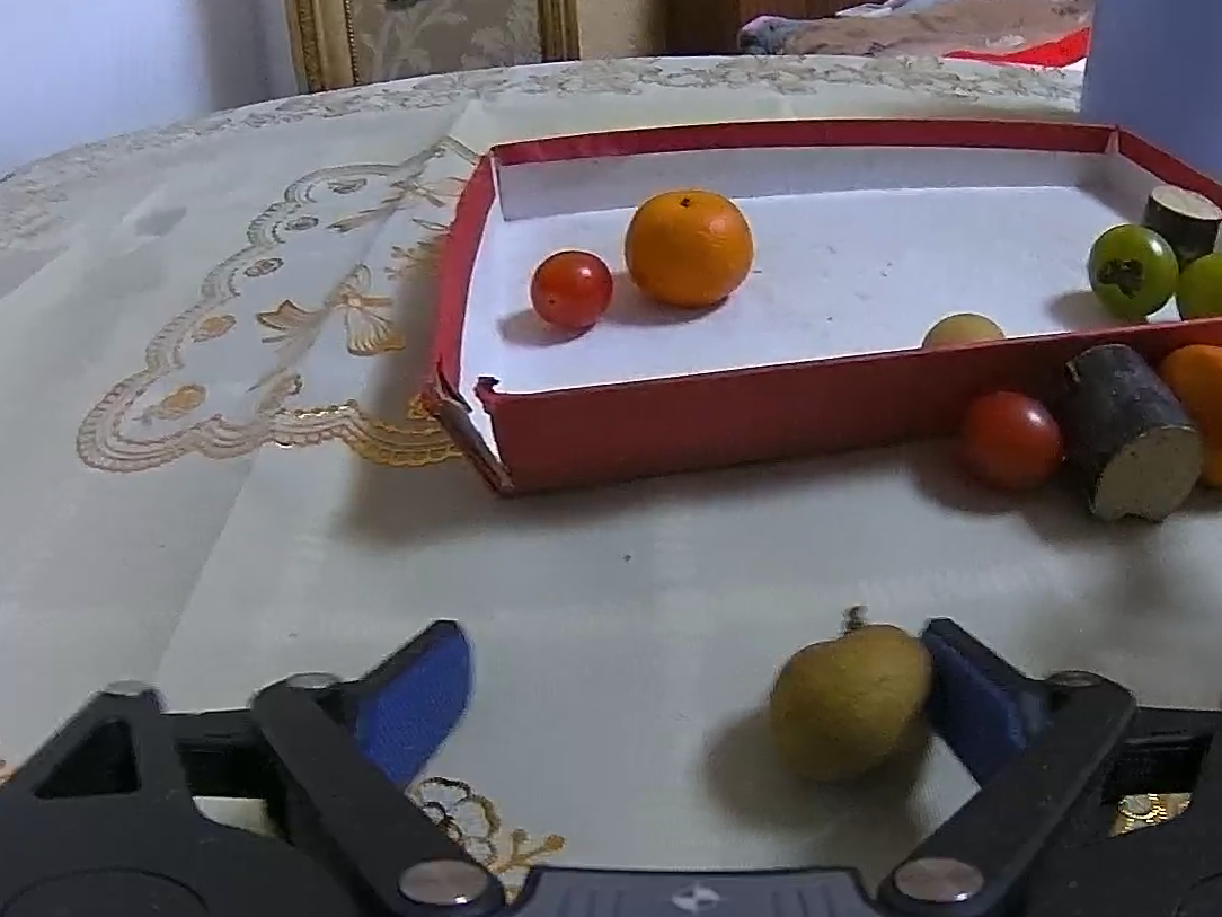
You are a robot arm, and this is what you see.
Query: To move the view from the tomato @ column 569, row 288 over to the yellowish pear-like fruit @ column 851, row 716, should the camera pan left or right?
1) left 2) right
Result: 2)
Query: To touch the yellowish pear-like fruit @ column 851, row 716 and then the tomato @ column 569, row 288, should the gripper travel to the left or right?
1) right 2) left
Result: 2)
